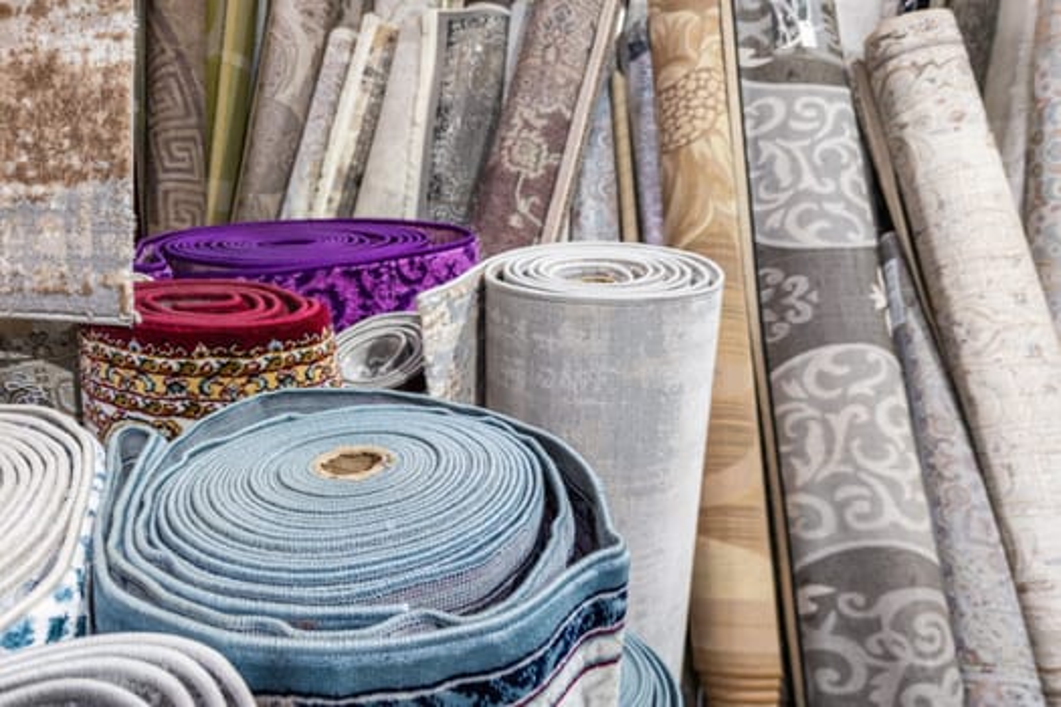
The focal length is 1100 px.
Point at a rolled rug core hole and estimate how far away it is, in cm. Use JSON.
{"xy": [352, 463], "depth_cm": 99.8}
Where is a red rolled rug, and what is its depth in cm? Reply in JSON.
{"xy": [203, 352], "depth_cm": 114.4}
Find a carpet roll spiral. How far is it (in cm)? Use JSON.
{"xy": [322, 259], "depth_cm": 143.8}
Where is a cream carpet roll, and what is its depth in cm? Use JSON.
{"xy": [601, 388], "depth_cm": 130.8}
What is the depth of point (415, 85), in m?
1.878
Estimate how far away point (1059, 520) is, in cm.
160.5
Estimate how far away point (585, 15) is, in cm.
188.7
